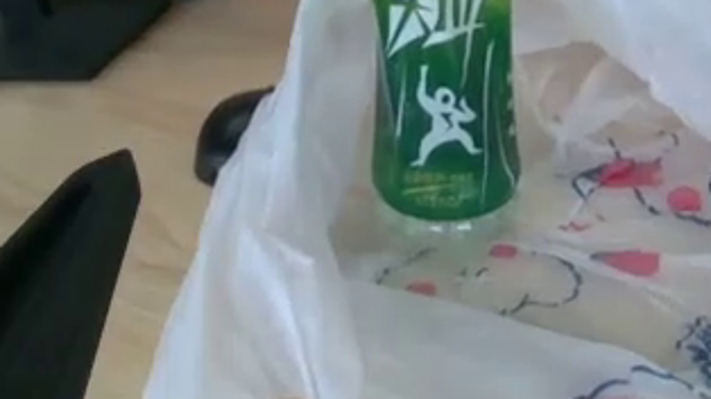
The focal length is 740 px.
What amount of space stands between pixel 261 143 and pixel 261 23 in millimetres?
339

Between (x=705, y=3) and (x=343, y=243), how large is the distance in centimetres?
20.5

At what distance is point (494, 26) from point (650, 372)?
14.8 cm

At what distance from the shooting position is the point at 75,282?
98 mm

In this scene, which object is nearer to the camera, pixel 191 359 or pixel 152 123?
pixel 191 359

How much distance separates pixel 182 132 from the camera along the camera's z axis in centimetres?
47.8

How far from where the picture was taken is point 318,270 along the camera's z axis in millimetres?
273

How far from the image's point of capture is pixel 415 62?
30.6 cm

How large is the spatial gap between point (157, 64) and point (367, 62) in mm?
233

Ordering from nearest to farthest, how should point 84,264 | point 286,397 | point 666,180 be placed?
point 84,264
point 286,397
point 666,180

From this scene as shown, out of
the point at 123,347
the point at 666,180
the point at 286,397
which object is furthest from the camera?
the point at 666,180

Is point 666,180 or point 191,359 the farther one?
point 666,180

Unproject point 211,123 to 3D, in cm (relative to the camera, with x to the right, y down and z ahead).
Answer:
(-8.2, -4.3, 43.1)

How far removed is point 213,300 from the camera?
26.4cm

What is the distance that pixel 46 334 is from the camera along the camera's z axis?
0.089 meters

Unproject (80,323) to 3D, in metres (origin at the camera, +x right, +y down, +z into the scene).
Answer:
(-0.036, 0.016, 0.098)

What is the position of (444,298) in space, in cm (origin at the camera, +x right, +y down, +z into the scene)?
(3.9, 4.2, 32.0)

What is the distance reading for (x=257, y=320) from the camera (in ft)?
0.853

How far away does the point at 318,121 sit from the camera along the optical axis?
336 millimetres

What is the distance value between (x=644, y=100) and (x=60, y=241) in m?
0.375

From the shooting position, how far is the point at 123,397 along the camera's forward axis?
0.296 meters

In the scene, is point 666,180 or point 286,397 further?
point 666,180

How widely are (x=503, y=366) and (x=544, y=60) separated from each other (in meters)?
0.214
